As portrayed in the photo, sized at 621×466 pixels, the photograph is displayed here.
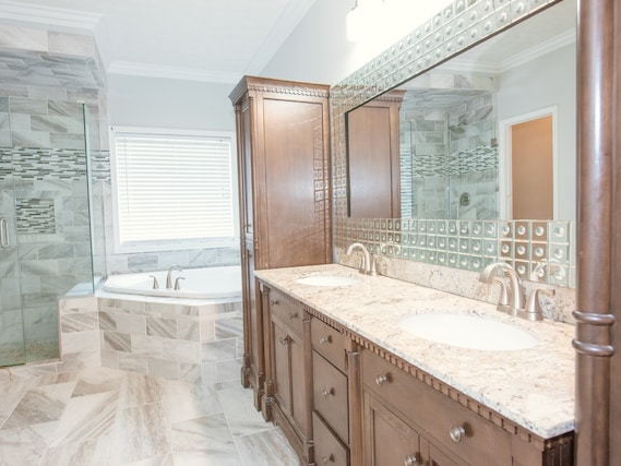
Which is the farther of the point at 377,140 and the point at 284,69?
the point at 284,69

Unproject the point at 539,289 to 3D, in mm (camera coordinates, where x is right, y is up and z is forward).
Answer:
(681, -169, 1182)

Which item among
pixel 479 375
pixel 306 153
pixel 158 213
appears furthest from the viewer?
pixel 158 213

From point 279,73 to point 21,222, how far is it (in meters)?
2.53

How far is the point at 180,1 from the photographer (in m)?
2.76

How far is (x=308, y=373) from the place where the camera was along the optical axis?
65.9 inches

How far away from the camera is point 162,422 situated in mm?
2325

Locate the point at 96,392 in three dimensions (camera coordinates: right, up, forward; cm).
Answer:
(-148, -110, 275)

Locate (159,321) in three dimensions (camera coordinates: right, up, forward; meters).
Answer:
(-1.10, -0.65, 2.91)

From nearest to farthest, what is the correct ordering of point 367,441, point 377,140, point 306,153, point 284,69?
point 367,441
point 377,140
point 306,153
point 284,69

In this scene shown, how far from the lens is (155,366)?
2947 millimetres

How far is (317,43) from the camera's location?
2.72 m

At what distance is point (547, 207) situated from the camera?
1.19 metres

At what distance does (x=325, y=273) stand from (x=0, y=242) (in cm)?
285

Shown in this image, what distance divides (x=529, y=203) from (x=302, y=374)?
1.15m

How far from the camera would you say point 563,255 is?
113 cm

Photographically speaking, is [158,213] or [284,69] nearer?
[284,69]

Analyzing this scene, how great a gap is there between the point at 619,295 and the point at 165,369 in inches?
116

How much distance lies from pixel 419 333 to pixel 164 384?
224cm

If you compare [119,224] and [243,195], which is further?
[119,224]

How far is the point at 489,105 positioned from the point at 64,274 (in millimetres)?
3548

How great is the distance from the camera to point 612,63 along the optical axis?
54 centimetres

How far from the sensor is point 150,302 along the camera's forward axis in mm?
2929
